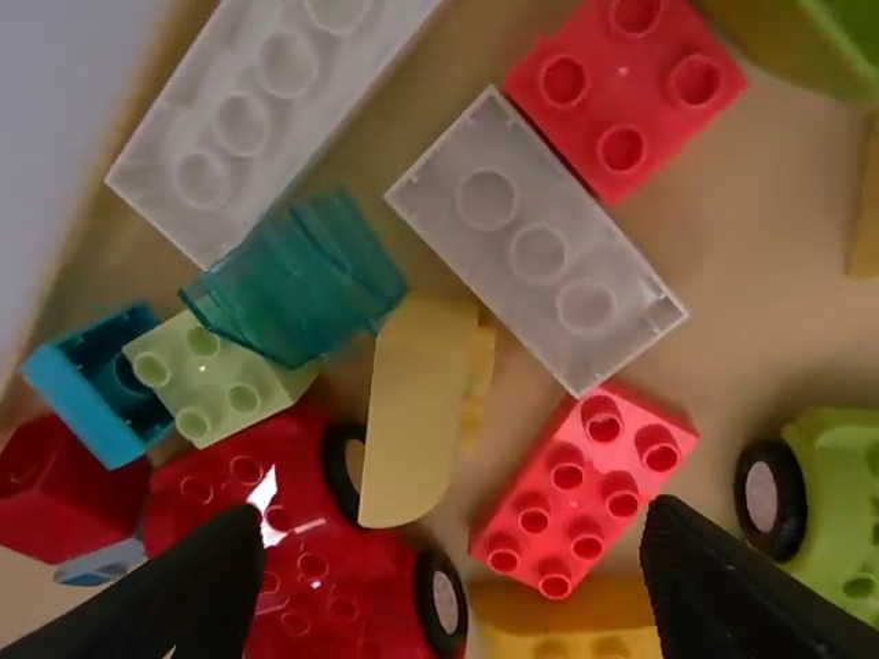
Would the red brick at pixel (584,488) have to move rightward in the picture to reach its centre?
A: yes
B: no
B
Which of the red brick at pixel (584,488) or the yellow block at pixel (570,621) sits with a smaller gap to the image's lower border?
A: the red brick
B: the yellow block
B
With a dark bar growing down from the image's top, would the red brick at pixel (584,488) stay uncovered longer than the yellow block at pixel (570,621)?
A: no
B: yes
A
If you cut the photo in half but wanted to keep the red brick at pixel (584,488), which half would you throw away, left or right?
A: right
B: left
B
